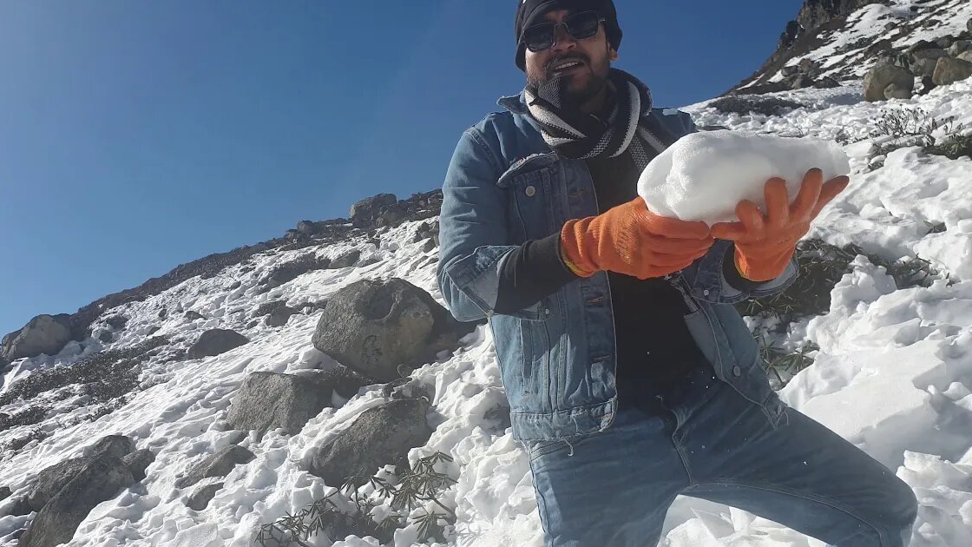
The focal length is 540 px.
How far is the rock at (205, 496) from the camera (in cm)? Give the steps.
Edges: (193, 510), (223, 482)
Actual size: about 43.1 cm
Size in the image = sqrt((223 - 193)^2 + (510 - 482)^2) = 41 px
Distance = focal length * actual size / size in the image = 540 * 43.1 / 41 = 567.7 cm
